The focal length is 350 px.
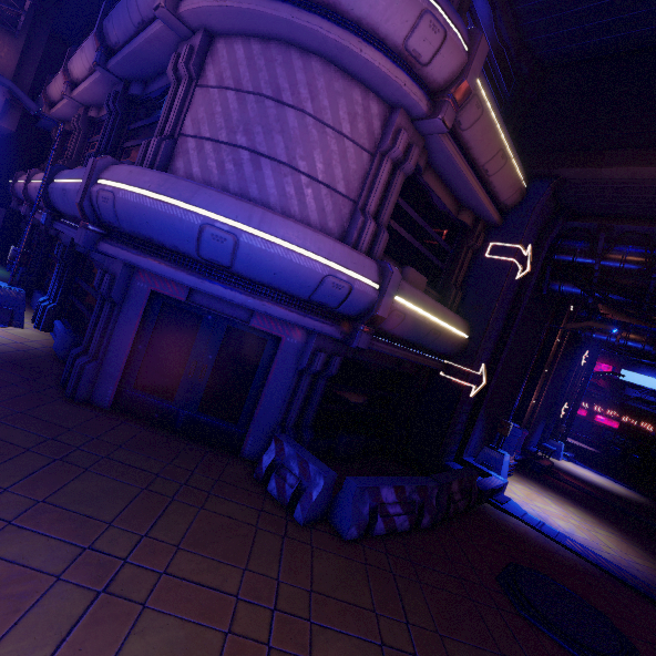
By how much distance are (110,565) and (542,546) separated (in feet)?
30.0

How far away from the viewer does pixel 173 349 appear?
24.0ft

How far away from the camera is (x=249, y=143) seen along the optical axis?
255 inches

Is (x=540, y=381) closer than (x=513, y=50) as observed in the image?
No

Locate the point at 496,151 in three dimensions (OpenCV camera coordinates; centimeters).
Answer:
(408, -427, 863)

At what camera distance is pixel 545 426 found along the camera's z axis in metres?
23.5

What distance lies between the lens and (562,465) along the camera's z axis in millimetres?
20261

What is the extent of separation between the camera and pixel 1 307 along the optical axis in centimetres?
963

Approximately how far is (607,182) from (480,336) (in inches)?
204

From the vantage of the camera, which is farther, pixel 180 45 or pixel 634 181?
pixel 634 181

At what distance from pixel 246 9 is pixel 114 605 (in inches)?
334

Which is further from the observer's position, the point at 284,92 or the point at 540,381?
the point at 540,381

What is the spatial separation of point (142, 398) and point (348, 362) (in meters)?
4.68

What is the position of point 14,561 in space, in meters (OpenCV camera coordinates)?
(-3.11, 2.32, 3.49)

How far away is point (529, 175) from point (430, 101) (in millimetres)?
5315

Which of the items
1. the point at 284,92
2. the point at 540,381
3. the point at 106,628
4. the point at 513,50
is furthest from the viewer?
the point at 540,381

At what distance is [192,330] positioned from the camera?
731 centimetres

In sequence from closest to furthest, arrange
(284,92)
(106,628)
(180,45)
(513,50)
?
(106,628), (284,92), (180,45), (513,50)

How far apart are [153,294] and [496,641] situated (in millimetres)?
8065

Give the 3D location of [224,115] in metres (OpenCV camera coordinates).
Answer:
(-1.94, -3.95, 6.62)

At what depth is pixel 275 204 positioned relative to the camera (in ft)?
21.5

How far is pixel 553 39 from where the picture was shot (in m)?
9.89

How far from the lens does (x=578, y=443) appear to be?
36.9 meters
